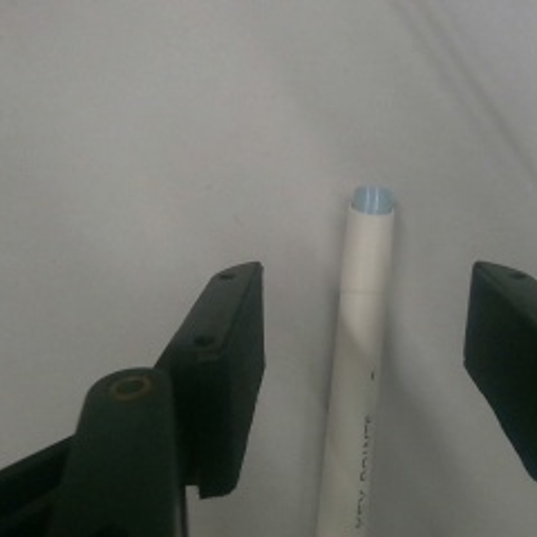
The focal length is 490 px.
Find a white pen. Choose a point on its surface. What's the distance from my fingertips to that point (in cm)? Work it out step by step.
Where the fingertips would meet: at (351, 296), depth ≈ 11.2 cm
White pen: at (361, 336), depth ≈ 13.1 cm
Forward = object depth − fingertip depth = 13.1 − 11.2 = 1.9 cm
Right of the fingertips ≈ 0.4 cm
Down from the fingertips ≈ 1.2 cm
Distance = √(forward² + right² + down²) = √(1.9² + 0.4² + 1.2²) = 2.3 cm
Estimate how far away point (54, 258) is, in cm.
13.9
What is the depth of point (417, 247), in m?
0.140
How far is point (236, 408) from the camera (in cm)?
7.3
